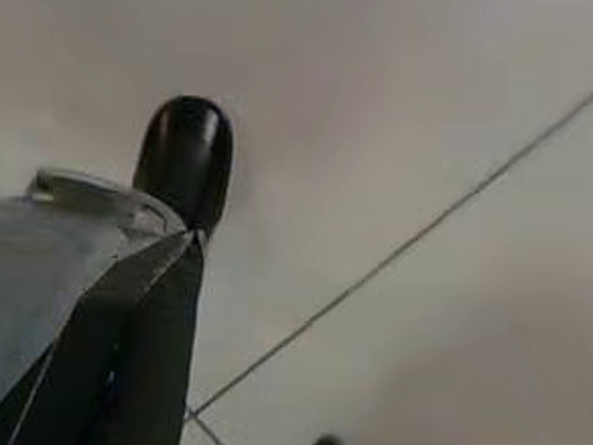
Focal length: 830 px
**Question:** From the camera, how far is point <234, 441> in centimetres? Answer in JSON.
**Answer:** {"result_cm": 70.4}

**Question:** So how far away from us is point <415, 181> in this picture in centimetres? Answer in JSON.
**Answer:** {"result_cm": 66.0}

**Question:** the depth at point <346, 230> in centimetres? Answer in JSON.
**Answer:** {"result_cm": 66.8}

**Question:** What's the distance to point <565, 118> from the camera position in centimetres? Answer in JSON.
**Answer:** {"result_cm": 65.0}

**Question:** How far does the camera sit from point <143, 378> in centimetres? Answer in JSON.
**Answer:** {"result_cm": 8.9}

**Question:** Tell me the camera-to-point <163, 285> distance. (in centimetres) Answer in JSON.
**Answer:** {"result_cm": 9.7}

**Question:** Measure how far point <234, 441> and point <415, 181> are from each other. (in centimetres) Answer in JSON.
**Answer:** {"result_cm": 26.1}

